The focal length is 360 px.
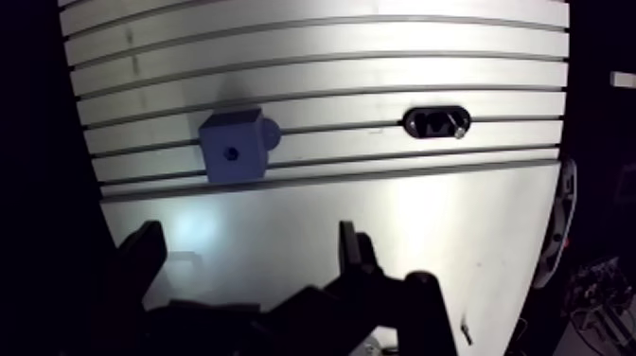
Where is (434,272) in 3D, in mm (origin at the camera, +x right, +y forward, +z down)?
(216, 614, 151)

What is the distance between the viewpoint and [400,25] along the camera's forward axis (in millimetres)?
447

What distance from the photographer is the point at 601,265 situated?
1792 mm

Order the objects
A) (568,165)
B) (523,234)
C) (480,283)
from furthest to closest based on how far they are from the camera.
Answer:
(480,283)
(523,234)
(568,165)

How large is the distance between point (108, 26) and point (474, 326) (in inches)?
34.51

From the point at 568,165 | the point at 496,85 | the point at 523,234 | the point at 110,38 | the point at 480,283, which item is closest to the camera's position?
the point at 110,38

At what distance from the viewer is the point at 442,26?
447 millimetres

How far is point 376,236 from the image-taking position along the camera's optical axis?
1.892ft

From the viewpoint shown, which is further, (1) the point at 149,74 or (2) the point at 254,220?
(2) the point at 254,220

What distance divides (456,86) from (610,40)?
1.65 metres

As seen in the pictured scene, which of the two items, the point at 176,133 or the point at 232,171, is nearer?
the point at 232,171

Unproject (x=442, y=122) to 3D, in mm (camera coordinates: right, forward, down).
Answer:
(179, 479, -91)

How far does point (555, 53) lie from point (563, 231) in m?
0.33

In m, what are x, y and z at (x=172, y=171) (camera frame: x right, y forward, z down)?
(-0.219, 0.533, -0.025)

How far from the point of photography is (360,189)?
54.1 cm

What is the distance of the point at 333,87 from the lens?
0.48 m

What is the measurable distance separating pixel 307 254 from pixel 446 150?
278 millimetres

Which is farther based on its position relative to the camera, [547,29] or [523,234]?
[523,234]

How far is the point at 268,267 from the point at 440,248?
0.30 metres

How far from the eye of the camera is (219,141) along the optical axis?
0.44 m

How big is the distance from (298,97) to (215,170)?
0.504 feet

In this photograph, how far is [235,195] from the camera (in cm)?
53.9

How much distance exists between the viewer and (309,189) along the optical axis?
54.0 cm
